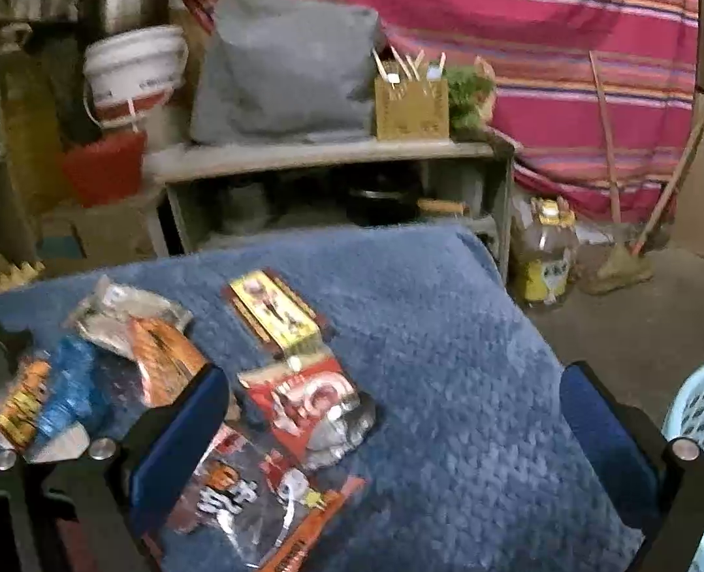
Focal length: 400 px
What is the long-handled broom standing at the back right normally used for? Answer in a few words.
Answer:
Sweeping the floor
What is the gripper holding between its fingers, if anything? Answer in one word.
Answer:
Nothing
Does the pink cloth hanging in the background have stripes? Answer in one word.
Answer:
Yes
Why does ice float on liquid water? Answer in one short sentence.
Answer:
Ice floats because it is less dense than liquid water.
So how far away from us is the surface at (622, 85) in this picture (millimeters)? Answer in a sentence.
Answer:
Relative to the camera, the surface at (622, 85) sits at a depth of 1033 millimetres.
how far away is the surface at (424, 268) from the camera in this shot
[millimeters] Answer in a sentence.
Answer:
Measured from the camera, the surface at (424, 268) is 432 millimetres away.
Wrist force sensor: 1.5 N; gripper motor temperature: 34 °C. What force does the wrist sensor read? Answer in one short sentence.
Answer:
The wrist force sensor reads 1.5 N.
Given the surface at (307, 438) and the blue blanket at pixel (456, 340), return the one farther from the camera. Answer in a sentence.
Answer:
Of the two, the surface at (307, 438) and the blue blanket at pixel (456, 340), the farther is the blue blanket at pixel (456, 340).
